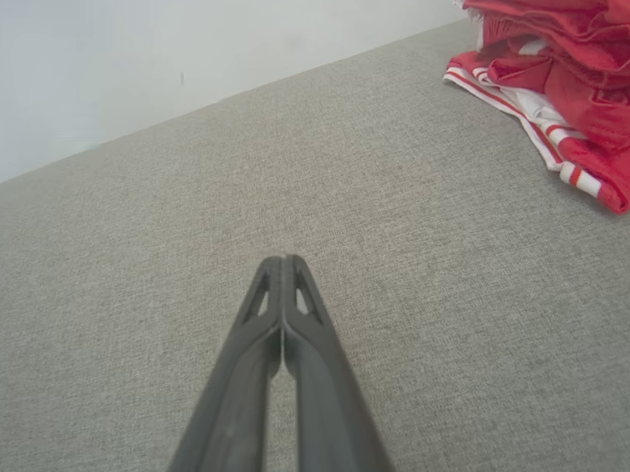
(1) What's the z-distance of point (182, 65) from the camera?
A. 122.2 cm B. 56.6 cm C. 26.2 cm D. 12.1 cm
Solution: B
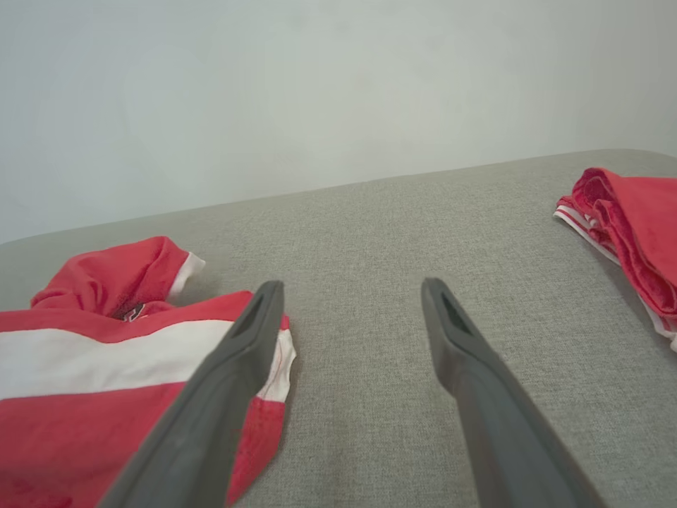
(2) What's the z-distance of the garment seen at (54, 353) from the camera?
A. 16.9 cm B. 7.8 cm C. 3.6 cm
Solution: A
